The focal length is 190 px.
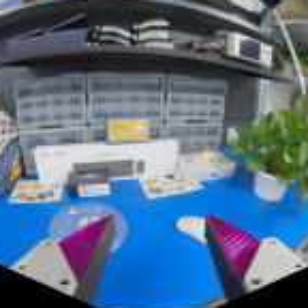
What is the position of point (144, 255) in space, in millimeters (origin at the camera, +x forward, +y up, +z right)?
(379, -231, -22)

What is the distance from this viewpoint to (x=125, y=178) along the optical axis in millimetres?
686

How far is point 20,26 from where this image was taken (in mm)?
496

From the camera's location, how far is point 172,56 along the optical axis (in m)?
0.521

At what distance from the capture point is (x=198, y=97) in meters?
0.718

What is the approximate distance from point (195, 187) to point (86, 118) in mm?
461

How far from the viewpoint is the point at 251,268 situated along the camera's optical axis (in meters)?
0.071

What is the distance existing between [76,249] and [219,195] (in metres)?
0.585

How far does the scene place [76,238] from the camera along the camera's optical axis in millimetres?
109

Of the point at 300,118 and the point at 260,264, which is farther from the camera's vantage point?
the point at 300,118

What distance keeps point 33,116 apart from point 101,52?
1.158 ft

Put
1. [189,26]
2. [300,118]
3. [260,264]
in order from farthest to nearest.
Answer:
1. [189,26]
2. [300,118]
3. [260,264]

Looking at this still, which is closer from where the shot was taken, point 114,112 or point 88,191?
point 88,191

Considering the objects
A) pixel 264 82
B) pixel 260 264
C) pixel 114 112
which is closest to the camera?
pixel 260 264

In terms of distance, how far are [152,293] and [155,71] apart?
804mm

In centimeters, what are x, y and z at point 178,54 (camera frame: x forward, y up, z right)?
(49.1, 29.0, 7.2)

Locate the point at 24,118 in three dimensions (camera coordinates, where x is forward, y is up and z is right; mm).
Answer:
(560, 124, -479)

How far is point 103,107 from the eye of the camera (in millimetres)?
633

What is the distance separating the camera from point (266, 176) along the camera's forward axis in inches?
20.25

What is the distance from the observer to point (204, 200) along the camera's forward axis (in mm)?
589

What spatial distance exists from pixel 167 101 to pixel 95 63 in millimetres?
350

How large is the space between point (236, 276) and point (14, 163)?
74.5 centimetres
